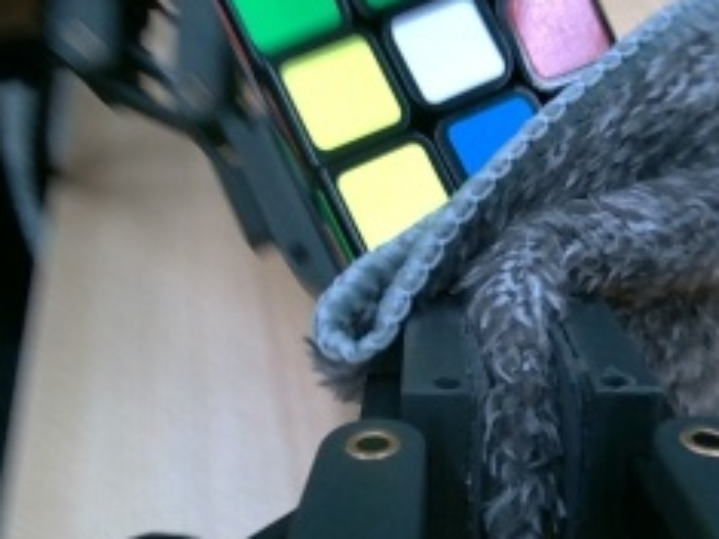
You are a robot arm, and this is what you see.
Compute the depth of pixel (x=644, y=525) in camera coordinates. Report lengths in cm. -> 6.6 centimetres.
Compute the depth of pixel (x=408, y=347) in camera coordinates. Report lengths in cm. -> 8.3 centimetres.
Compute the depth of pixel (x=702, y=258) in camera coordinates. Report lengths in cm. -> 9.5 centimetres.
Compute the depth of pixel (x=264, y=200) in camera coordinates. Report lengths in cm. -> 12.8 centimetres.
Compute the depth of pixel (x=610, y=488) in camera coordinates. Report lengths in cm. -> 7.2 centimetres.
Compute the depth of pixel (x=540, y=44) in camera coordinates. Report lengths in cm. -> 12.8 centimetres.
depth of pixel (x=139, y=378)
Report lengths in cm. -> 23.3 centimetres.
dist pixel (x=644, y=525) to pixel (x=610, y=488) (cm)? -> 0.6 centimetres.
